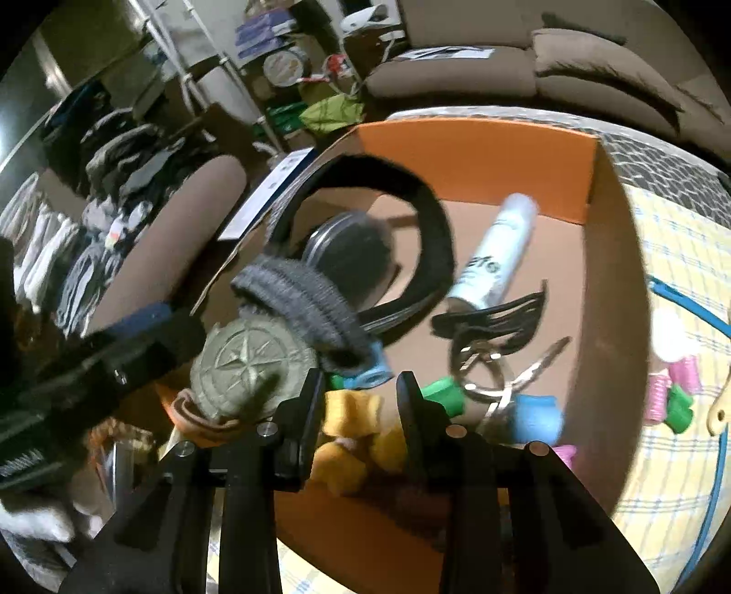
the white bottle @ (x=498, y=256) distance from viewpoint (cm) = 17.8
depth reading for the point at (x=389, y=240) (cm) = 20.9
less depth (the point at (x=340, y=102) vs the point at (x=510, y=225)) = point at (x=510, y=225)
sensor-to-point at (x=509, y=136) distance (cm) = 17.9
